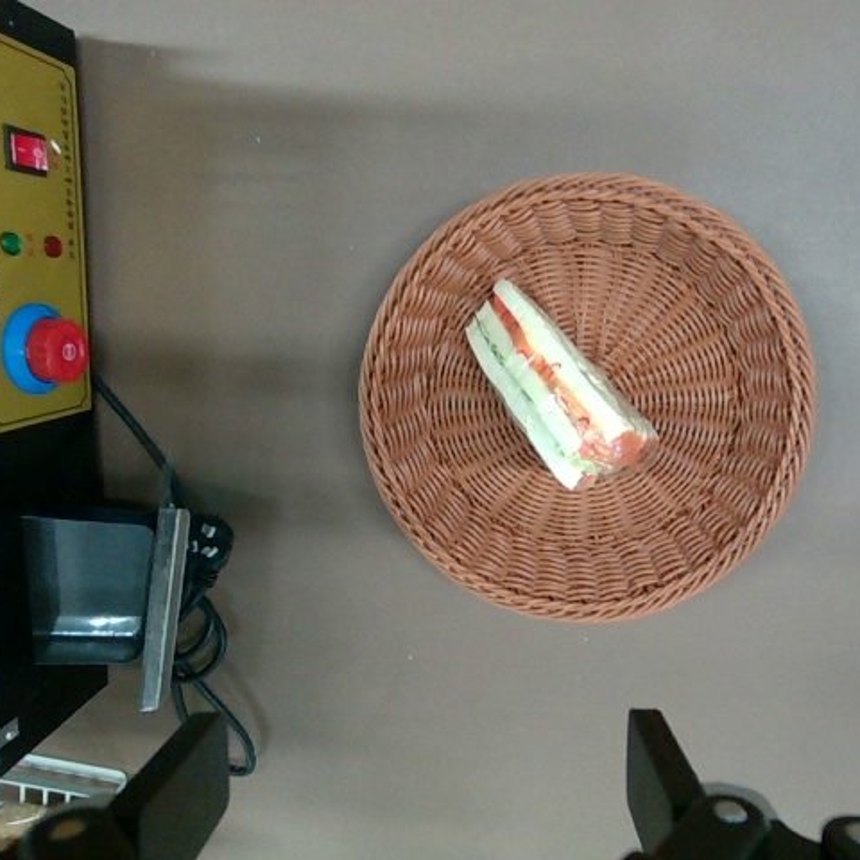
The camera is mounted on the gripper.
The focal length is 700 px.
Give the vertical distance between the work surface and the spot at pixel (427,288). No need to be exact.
45 mm

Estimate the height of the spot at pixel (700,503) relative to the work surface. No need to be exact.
20 mm

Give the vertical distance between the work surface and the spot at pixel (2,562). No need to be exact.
106 mm

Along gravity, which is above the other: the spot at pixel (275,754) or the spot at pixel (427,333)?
the spot at pixel (427,333)

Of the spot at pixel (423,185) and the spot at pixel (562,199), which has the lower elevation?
the spot at pixel (423,185)

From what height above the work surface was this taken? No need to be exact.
500 mm

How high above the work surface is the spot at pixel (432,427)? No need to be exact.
15 mm

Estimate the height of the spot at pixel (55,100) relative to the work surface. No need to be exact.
32 mm

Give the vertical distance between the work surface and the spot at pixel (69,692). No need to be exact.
53 mm

